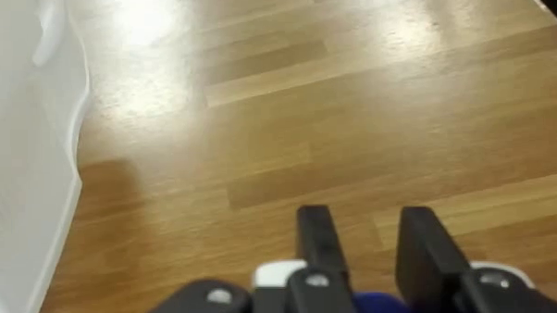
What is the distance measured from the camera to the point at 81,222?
0.409m

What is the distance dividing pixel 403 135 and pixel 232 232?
0.395 ft

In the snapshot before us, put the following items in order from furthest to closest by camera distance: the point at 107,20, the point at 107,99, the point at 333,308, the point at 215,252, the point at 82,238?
the point at 107,20 → the point at 107,99 → the point at 82,238 → the point at 215,252 → the point at 333,308

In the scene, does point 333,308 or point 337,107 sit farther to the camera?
point 337,107

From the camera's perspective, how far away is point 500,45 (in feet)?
1.526

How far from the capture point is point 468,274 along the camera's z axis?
0.132 meters

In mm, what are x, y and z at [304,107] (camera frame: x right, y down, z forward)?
(17, -32, 455)

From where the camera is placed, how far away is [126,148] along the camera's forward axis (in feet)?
1.500

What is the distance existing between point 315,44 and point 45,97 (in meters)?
0.236

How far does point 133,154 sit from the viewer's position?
45.2 centimetres

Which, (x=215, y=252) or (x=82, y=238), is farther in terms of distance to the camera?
(x=82, y=238)

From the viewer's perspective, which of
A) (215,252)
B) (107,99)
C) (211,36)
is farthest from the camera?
(211,36)

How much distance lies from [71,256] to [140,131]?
11.4cm

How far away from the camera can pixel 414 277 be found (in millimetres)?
159

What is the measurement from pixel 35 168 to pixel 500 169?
24.4cm

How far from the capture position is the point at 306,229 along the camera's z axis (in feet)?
0.501

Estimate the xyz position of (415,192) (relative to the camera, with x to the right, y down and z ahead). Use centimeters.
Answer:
(7.5, 2.0, 37.7)

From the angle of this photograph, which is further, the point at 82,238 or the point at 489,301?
the point at 82,238

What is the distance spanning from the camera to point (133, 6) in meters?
0.619

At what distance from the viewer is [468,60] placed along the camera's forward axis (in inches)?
18.09

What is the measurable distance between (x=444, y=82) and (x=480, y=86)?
0.023 meters

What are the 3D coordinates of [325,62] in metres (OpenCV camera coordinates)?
(0.033, -0.067, 0.491)

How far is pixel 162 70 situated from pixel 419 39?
19.5cm
